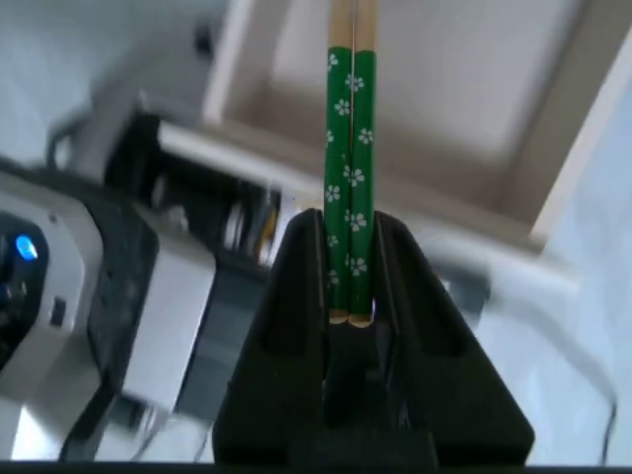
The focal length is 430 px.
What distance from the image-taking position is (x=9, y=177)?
0.393 m

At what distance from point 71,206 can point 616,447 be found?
3.940 feet

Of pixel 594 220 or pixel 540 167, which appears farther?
pixel 594 220

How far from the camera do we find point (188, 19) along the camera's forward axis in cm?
84.2

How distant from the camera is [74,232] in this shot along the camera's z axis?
0.387m

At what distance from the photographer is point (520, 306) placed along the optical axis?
890mm

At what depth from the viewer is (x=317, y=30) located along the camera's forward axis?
49.9cm

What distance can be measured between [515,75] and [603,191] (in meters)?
0.467

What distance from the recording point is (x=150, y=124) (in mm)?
704

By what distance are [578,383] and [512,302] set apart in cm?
25.4

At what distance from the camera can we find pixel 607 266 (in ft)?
2.767

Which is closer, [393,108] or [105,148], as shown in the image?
[393,108]

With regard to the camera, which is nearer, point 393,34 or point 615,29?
point 615,29

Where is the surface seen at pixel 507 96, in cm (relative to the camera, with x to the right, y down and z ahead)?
(21.9, -16.0, 48.8)

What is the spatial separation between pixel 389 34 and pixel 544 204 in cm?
25.3

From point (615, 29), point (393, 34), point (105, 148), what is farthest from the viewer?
point (105, 148)

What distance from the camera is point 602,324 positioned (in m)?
0.878

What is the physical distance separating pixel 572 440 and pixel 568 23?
3.098ft

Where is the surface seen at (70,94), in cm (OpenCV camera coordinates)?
(-53.5, -31.2, 92.8)

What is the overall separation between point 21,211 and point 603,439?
1.201 meters

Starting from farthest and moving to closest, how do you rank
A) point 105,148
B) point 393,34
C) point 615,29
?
point 105,148, point 393,34, point 615,29

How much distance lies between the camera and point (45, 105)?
952 millimetres

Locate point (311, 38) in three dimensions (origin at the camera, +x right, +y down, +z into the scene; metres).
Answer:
(-0.005, -0.234, 0.505)
